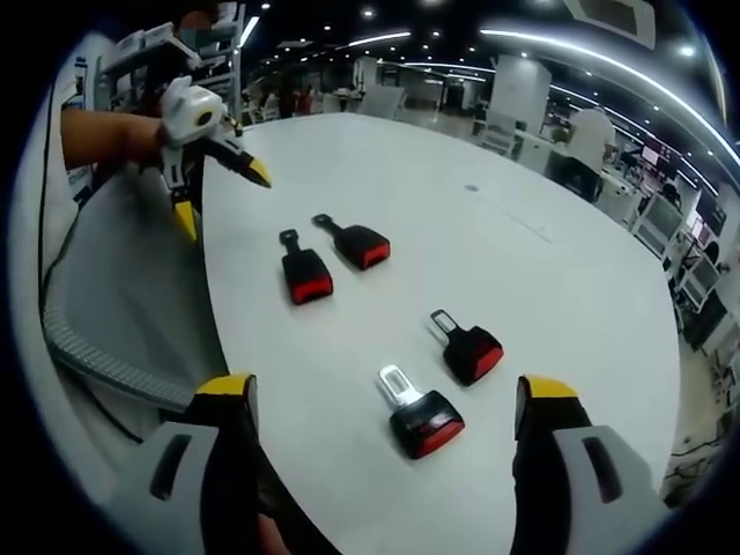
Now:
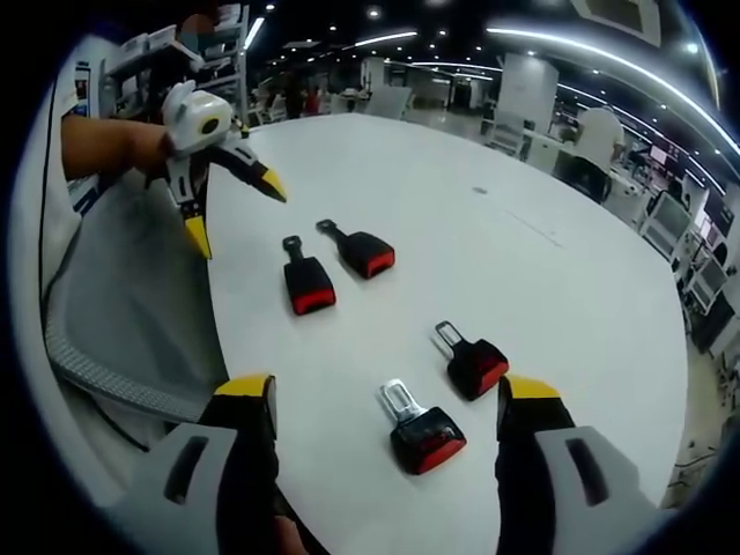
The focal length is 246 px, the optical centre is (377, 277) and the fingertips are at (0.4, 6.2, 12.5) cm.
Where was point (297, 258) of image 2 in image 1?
[295, 250]
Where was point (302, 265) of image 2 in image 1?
[299, 257]
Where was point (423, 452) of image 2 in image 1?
[422, 436]
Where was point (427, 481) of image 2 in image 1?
[427, 465]
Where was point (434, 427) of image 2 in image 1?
[432, 410]
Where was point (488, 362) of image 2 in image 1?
[483, 348]
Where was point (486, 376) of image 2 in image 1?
[481, 361]
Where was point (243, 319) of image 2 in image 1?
[241, 308]
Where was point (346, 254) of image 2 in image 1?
[342, 247]
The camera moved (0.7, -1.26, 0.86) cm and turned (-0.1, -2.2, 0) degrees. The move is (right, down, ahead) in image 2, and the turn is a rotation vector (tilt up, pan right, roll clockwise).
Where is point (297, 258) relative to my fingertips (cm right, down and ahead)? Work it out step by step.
Same point in image 1: (295, 250)
Lens distortion: small
With the camera's turn undone = (295, 250) rotated by (0.1, 2.2, 0) degrees = (305, 250)
Disparity in x = 305 - 297 = 8 px, too small to triangulate
Depth by eye ≈ 34.5 cm
Right of the camera ≈ -11.6 cm
Down from the camera ≈ -2.7 cm
Offset = (right, down, depth) - fingertips = (-11.6, -2.7, 34.5) - (0.4, 6.2, 12.5) = (-12.0, -8.9, 22.0) cm
Would the fingertips close on that exact spot? no
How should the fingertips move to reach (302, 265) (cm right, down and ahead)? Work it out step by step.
Same point in image 1: (299, 257)
Lens distortion: small
With the camera's turn undone = (299, 257) rotated by (0.1, 2.2, 0) degrees = (309, 257)
Disparity in y = 257 - 265 = -8 px, too small to triangulate
Depth by eye ≈ 30.2 cm
Right of the camera ≈ -9.5 cm
Down from the camera ≈ -1.5 cm
Offset = (right, down, depth) - fingertips = (-9.5, -1.5, 30.2) - (0.4, 6.2, 12.5) = (-9.9, -7.7, 17.7) cm
Would the fingertips close on that exact spot? no
